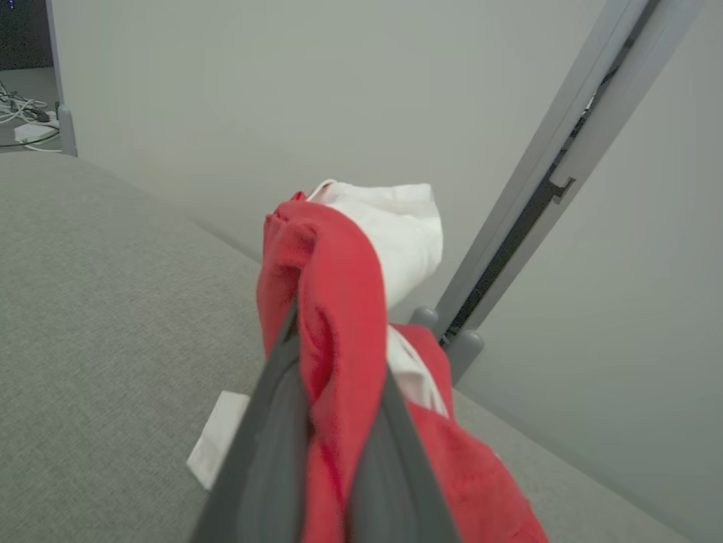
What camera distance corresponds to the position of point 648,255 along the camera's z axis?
454 millimetres

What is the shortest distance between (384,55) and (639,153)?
0.322m

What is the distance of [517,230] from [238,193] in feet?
1.623

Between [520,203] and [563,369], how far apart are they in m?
0.257

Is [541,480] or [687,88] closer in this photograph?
[541,480]

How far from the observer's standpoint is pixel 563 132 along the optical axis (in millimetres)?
445

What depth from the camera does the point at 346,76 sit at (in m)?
0.520

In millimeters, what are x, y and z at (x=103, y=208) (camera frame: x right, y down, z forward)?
(-264, -65, 355)

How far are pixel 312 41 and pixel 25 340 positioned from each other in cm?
50.2

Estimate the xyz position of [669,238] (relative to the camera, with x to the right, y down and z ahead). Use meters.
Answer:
(0.348, -0.037, 0.438)

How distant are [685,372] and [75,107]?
1278 millimetres

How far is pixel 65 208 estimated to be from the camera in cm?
33.4

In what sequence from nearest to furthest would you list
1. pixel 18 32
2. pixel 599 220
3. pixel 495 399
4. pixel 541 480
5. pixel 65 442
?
pixel 65 442
pixel 541 480
pixel 599 220
pixel 495 399
pixel 18 32

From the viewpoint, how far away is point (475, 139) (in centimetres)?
48.3

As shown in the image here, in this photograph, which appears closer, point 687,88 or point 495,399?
point 687,88

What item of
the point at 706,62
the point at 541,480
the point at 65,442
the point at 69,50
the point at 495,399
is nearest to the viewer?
the point at 65,442

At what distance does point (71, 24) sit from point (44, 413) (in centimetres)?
93.1

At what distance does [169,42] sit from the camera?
2.071 ft

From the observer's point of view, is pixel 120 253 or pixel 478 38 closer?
pixel 120 253

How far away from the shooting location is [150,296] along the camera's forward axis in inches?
11.30

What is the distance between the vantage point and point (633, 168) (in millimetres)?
427

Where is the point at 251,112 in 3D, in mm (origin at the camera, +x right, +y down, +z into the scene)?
(-187, -271, 615)

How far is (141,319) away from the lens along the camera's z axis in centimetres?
26.5
